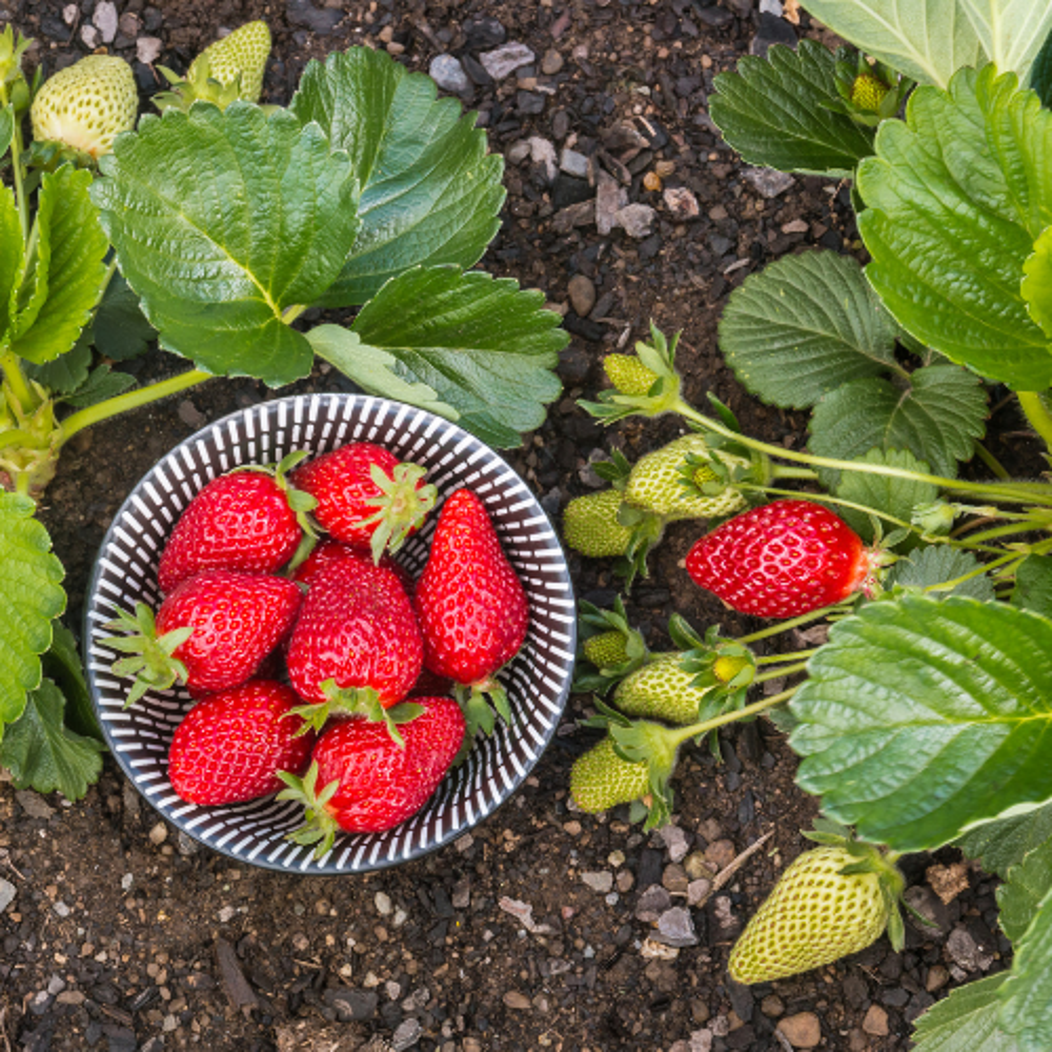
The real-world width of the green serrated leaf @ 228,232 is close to 2.8 in.
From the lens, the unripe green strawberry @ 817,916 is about 18.6 in away.
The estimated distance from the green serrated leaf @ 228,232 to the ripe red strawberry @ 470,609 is 4.3 in.
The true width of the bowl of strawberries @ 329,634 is 4.8 in.
